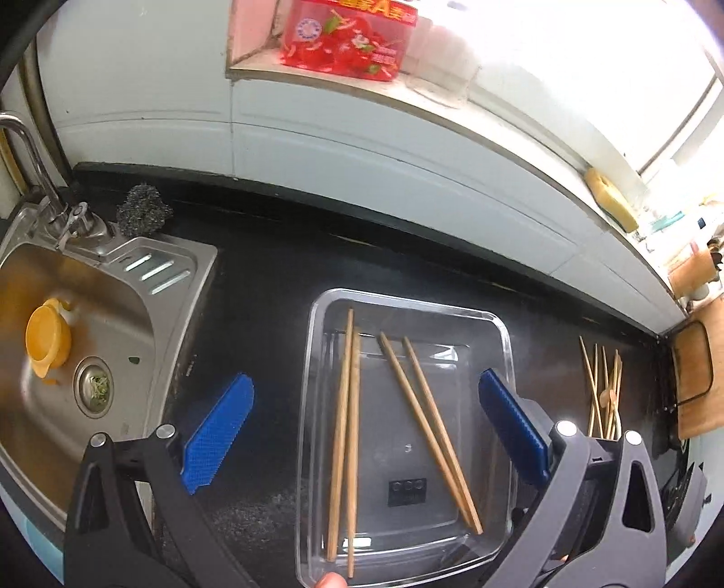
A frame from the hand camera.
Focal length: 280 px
Tell me which of the spot at column 560, row 330 and the spot at column 153, row 304 sits nearer to the lens.
[A] the spot at column 560, row 330 [B] the spot at column 153, row 304
B
Next, the distance between the spot at column 408, row 173 and the spot at column 464, row 220.
[A] 4.3 cm [B] 33.3 cm [C] 16.8 cm [D] 8.5 cm
D
Which has the larger distance to the camera, the spot at column 444, row 452 or the spot at column 464, row 220?
[A] the spot at column 464, row 220 [B] the spot at column 444, row 452
A
